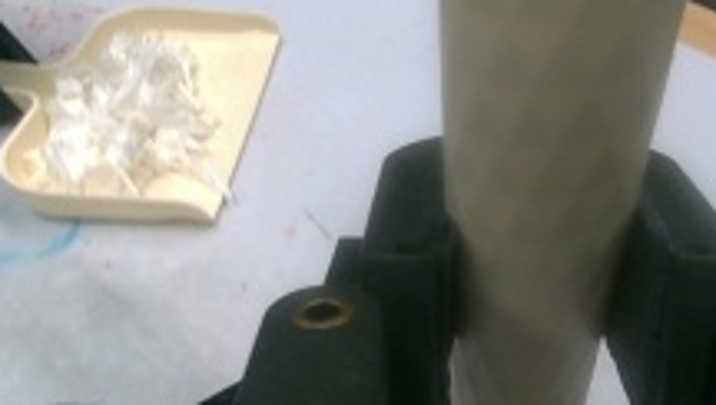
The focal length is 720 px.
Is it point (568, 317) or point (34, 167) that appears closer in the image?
point (568, 317)

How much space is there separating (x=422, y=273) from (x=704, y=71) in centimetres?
42.3

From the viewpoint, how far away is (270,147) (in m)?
0.390

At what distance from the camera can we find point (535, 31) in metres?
0.066

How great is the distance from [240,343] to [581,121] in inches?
9.66

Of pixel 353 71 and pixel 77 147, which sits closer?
pixel 77 147

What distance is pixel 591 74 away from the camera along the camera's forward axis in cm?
6.8

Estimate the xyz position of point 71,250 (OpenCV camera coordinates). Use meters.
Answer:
(-0.125, 0.021, 0.341)

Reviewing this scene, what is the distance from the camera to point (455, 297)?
0.097 meters

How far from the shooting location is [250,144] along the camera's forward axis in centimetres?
39.1

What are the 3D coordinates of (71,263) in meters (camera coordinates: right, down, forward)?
(-0.123, 0.026, 0.335)

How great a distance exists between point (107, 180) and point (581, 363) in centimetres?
31.6

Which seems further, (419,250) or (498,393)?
(498,393)

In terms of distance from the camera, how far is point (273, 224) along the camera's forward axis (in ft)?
1.142

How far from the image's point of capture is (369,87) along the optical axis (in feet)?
1.405

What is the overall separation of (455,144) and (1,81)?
0.399m

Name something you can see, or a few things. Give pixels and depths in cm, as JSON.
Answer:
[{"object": "dustpan", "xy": [147, 107], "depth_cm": 40.3}]

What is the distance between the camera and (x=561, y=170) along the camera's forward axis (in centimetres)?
7.5
